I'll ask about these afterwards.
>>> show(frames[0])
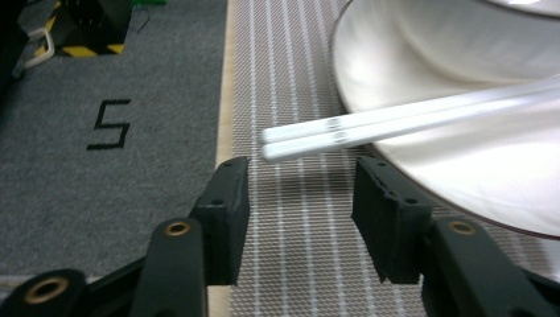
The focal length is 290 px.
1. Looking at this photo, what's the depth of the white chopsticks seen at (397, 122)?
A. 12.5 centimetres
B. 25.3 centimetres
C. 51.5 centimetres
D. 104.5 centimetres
A. 12.5 centimetres
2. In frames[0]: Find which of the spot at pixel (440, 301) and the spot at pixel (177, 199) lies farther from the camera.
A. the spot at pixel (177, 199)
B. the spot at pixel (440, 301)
A. the spot at pixel (177, 199)
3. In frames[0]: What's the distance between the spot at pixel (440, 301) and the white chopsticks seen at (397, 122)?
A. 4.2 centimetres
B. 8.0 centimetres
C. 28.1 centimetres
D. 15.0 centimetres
B. 8.0 centimetres
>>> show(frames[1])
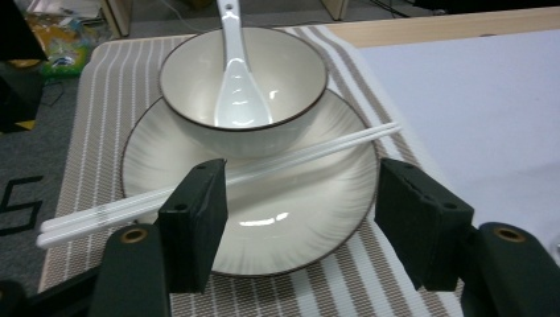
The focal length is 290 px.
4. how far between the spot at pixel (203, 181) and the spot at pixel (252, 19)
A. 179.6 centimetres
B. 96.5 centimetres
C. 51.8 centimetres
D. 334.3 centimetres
A. 179.6 centimetres
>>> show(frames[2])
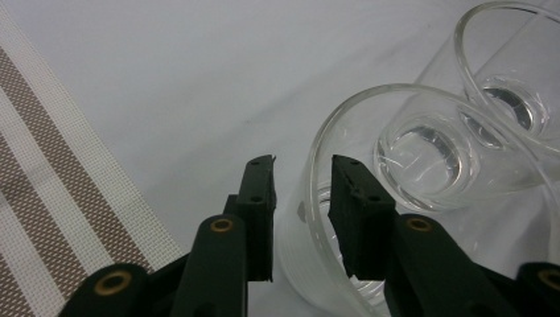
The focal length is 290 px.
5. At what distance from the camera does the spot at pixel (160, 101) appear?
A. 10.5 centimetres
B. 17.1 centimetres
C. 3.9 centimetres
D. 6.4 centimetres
B. 17.1 centimetres
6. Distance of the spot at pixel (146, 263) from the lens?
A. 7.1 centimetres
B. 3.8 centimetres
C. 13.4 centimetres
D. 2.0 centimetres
C. 13.4 centimetres
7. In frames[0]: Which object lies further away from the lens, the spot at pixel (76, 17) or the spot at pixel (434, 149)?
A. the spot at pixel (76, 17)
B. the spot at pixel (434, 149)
A. the spot at pixel (76, 17)
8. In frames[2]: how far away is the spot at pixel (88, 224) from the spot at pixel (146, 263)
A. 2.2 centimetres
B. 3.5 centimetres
B. 3.5 centimetres
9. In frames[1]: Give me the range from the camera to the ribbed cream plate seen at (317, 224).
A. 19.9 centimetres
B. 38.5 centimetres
A. 19.9 centimetres
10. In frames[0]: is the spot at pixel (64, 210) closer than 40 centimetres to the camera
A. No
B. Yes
A. No
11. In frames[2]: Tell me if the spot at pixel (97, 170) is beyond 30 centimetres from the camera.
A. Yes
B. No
B. No
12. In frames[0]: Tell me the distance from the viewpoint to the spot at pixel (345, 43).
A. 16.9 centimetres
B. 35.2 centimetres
A. 16.9 centimetres
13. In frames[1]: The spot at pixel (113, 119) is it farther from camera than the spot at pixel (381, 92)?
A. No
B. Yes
A. No
